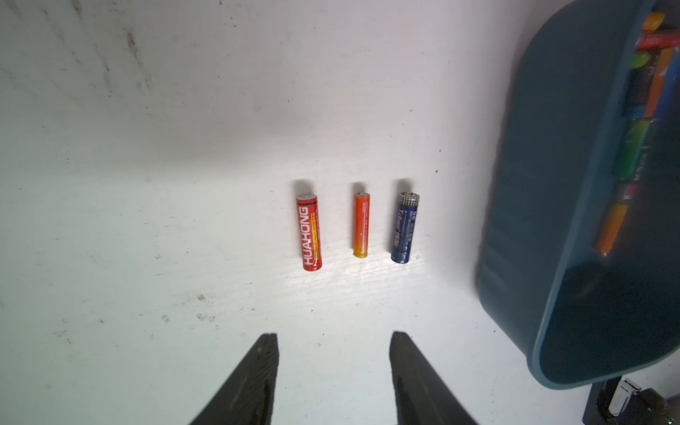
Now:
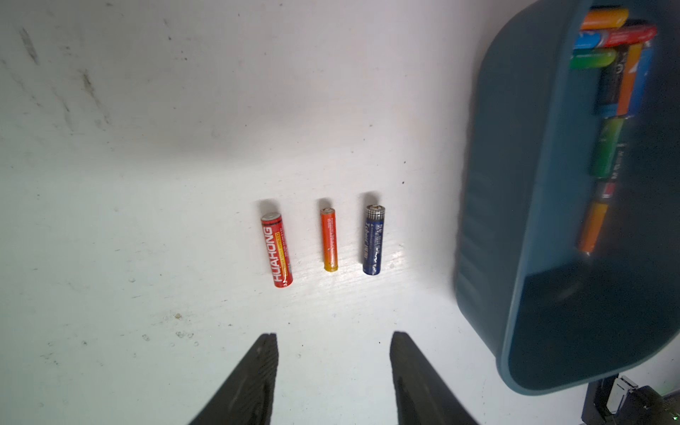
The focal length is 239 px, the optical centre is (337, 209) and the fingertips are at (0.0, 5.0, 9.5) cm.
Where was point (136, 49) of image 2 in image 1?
[185, 11]
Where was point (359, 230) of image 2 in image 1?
[390, 217]
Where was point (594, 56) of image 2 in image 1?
[634, 56]
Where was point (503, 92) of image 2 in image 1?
[549, 83]
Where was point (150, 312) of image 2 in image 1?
[173, 292]
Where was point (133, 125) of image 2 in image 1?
[174, 91]
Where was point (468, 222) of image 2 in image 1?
[500, 215]
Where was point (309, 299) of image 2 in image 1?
[334, 286]
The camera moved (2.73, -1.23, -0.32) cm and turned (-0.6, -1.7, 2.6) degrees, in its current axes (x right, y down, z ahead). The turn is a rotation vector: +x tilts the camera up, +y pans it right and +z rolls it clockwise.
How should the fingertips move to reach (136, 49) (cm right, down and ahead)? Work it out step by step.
Same point in image 1: (185, 11)
Lens distortion: small
Corrected for the turn = (185, 11) rotated by (0.6, 1.7, -2.6) degrees = (185, 17)
Disparity in x = 185 - 136 = 49 px
Pixels from centre = 185 - 337 = -152 px
Depth = (focal length * move right - pixels from centre * move ahead) / disparity = (239 * 2.73 - (-152) * (-0.32)) / 49 = (652.47 - 48.64) / 49 = 603.83 / 49 = 12.3 cm
Right of the camera ≈ -10.4 cm
Down from the camera ≈ -7.8 cm
Offset = (right, down, depth) - fingertips = (-10.4, -7.8, 12.3) - (0.0, 5.0, 9.5) = (-10.4, -12.8, 2.8) cm
Would the fingertips close on that exact spot? no
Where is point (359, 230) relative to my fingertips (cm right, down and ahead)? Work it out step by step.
Same point in image 1: (390, 217)
Lens distortion: small
Corrected for the turn = (390, 217) rotated by (0.6, 1.7, -2.6) degrees = (398, 212)
Disparity in x = 398 - 359 = 39 px
Pixels from centre = 398 - 337 = 61 px
Depth = (focal length * move right - pixels from centre * move ahead) / disparity = (239 * 2.73 - 61 * (-0.32)) / 39 = (652.47 - (-19.52)) / 39 = 671.99 / 39 = 17.2 cm
Right of the camera = (x - centre x) * depth / focal length = (359 - 337) * 17.2 / 239 = 1.6 cm
Down from the camera = (y - centre y) * depth / focal length = (230 - 209) * 17.2 / 239 = 1.5 cm
Offset = (right, down, depth) - fingertips = (1.6, 1.5, 17.2) - (0.0, 5.0, 9.5) = (1.6, -3.5, 7.7) cm
Would the fingertips close on that exact spot? no
